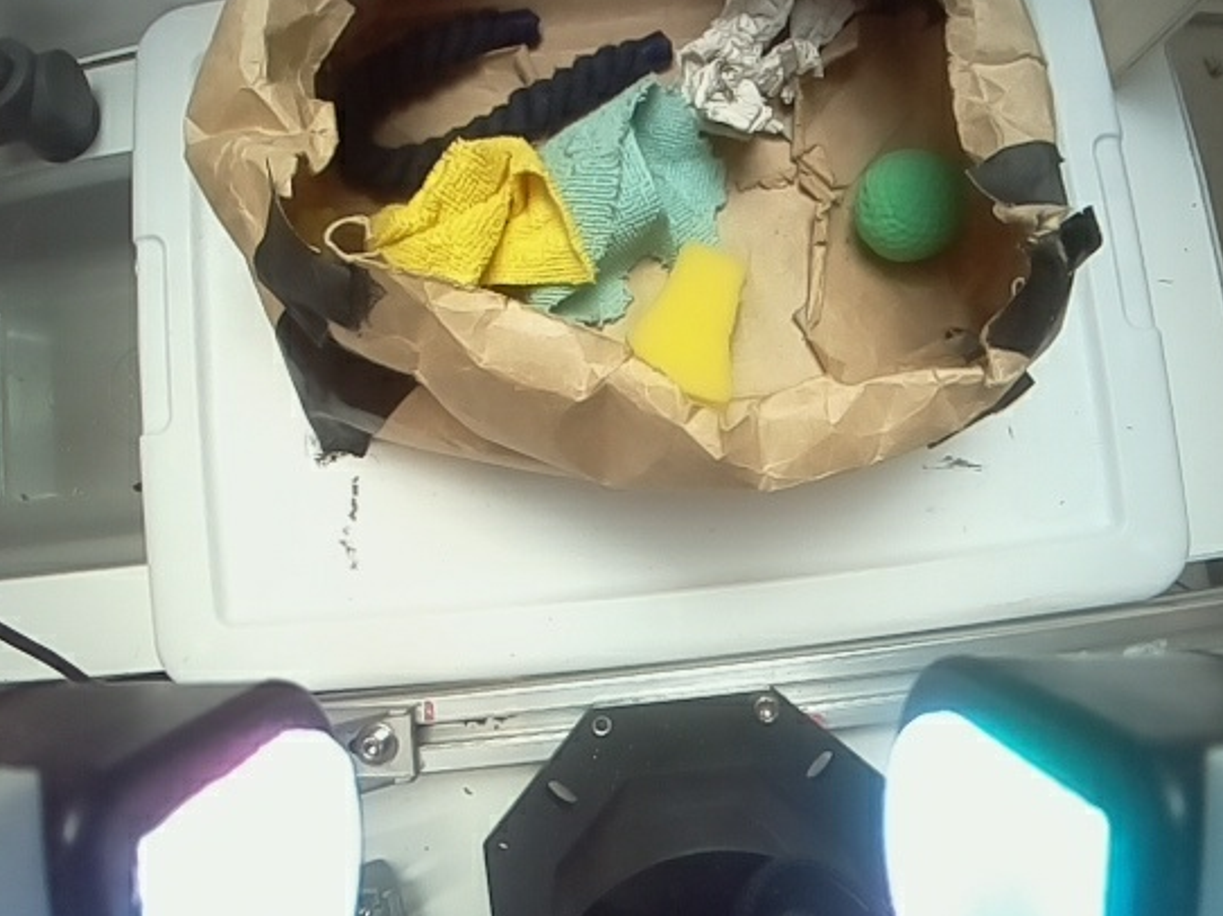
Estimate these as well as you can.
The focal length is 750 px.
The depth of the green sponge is 259 mm.
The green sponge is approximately 39 mm in width.
